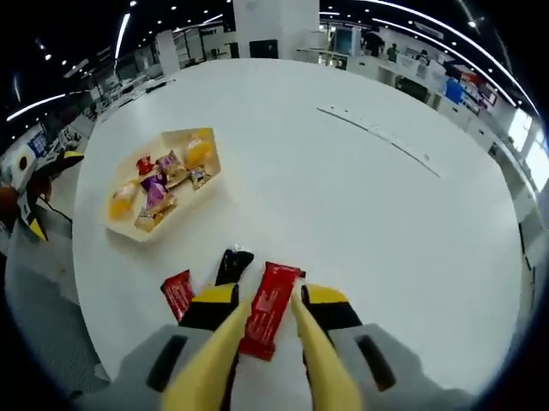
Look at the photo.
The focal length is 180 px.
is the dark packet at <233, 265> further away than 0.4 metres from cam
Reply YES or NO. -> NO
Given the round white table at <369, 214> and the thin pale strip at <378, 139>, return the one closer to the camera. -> the round white table
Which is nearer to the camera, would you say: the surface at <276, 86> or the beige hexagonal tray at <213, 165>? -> the beige hexagonal tray at <213, 165>
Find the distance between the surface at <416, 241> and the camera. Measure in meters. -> around 0.160 metres
